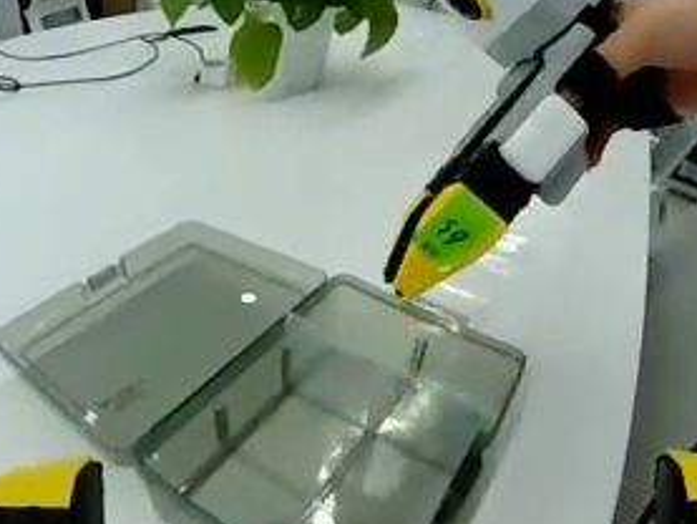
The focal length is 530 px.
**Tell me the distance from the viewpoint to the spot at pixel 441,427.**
0.27 m

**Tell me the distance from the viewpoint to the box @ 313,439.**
0.25 m

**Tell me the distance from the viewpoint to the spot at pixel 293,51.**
0.65 m

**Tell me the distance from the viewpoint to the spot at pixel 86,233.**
0.37 m

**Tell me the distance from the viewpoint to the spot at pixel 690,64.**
0.18 m

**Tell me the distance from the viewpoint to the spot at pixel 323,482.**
0.23 m

